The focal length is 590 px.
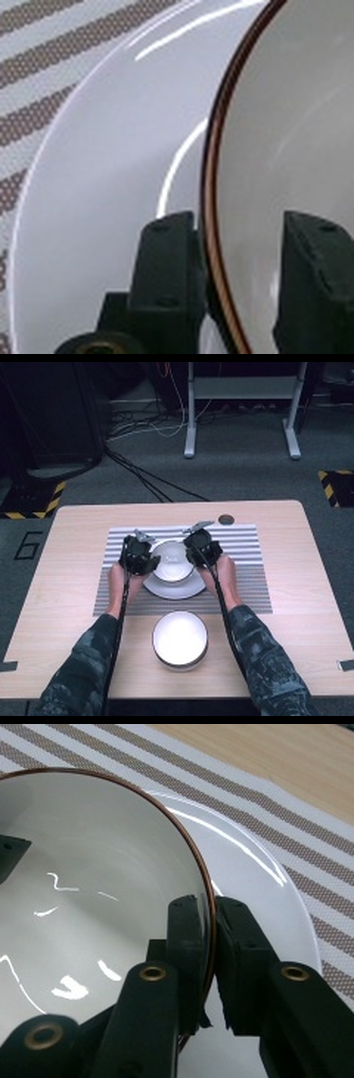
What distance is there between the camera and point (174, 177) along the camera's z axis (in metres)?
0.171

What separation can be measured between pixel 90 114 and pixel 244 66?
0.280ft

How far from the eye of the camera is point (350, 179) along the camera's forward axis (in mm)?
140

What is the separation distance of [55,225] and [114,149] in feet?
0.095

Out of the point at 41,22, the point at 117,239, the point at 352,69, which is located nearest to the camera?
the point at 352,69

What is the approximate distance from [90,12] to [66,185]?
3.32 inches

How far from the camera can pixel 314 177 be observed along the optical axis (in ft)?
0.438

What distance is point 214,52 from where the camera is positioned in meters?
0.187

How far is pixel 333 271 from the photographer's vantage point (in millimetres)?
79

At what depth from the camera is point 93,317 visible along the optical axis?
147 millimetres

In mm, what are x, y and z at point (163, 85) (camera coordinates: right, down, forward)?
(-4, -27, 181)

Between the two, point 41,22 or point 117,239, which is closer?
point 117,239

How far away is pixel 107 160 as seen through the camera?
0.555ft

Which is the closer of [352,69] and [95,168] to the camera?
[352,69]

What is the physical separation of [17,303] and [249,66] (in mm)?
85

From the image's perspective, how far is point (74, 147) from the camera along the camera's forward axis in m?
0.168

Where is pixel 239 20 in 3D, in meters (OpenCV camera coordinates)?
(0.020, -0.049, 0.191)

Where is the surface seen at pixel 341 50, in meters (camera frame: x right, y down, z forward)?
(0.031, -0.024, 0.113)

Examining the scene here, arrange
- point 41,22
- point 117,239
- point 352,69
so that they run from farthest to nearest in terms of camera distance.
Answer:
point 41,22, point 117,239, point 352,69

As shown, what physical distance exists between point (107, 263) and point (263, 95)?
0.071 meters

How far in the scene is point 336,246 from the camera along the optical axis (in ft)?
0.281
